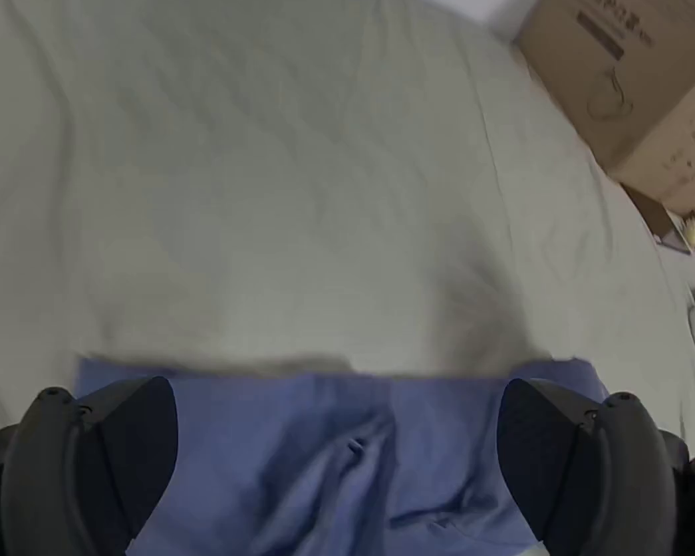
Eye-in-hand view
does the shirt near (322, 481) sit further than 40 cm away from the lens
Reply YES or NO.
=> NO
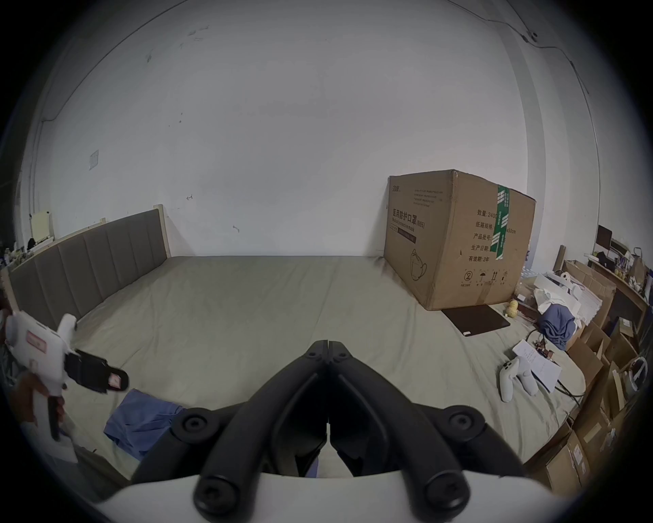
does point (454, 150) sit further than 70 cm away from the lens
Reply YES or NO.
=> YES
